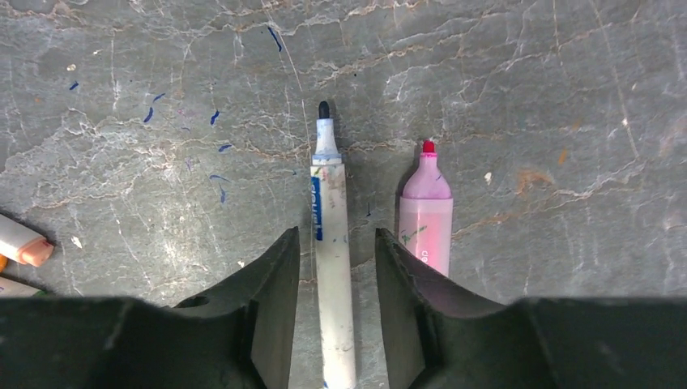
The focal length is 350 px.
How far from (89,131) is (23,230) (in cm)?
5.0

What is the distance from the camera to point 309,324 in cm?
16.9

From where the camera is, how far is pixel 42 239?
0.492 ft

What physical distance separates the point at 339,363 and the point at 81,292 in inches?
4.80

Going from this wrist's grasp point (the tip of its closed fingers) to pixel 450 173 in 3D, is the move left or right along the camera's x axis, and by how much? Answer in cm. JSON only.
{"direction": "right", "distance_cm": 5.3}

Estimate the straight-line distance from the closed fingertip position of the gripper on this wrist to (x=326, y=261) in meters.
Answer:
0.01

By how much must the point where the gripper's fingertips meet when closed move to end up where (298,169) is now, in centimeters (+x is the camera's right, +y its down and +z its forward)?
(-1.8, -2.8, 0.8)

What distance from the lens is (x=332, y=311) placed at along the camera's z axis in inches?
6.00

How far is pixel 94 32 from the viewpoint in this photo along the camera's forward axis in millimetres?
143

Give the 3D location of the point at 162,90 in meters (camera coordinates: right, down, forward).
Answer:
(-0.076, -0.045, 0.148)

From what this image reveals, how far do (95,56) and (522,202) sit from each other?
0.661 ft

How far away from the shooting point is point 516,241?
0.563 feet

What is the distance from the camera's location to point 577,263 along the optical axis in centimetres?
17.6

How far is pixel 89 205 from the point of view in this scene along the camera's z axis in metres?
0.15

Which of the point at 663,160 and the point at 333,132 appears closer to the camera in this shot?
the point at 333,132

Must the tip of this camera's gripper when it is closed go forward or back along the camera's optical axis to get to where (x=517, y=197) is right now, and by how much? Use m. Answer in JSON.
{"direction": "forward", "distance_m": 0.019}

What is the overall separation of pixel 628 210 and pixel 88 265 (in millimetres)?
260

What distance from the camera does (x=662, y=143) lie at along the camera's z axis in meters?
0.17

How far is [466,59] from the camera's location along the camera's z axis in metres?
0.16

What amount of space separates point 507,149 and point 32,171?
0.21 meters

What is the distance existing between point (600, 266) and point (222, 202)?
0.19 meters

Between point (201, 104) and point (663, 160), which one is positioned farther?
point (663, 160)

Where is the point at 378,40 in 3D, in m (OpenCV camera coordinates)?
(0.016, -0.068, 0.153)

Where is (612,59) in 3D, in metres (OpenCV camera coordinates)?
(0.127, -0.064, 0.163)
